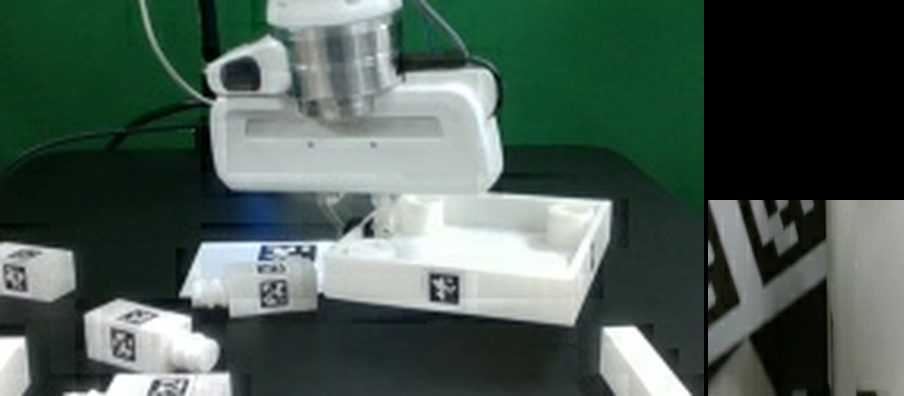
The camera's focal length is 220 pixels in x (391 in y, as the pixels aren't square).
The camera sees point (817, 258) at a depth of 120 mm.
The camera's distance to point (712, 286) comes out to 123 mm.
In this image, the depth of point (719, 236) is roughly 119 mm.
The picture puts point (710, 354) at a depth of 128 mm.
